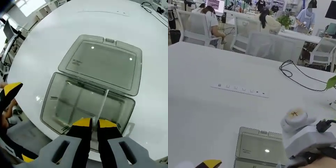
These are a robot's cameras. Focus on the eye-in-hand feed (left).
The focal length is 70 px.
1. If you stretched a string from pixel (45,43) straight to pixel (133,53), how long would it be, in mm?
I get 324 mm.
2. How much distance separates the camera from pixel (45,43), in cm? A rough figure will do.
Estimated at 26 cm.
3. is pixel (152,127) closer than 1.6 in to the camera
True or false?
False
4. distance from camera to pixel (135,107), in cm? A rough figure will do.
Pixel (135,107) sits about 13 cm away.
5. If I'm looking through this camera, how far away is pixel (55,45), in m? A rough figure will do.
Maybe 0.23 m.
